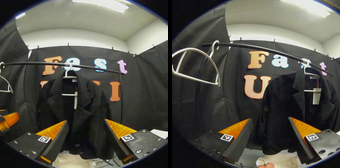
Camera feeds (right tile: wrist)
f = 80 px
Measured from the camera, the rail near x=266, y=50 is 0.299 metres away.
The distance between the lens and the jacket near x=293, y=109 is 0.314 metres.
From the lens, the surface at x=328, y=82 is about 0.287 metres away.
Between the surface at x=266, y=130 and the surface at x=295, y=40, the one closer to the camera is the surface at x=266, y=130.
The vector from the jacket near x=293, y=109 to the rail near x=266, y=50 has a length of 0.349 metres.
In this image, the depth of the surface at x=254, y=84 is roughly 0.979 metres.
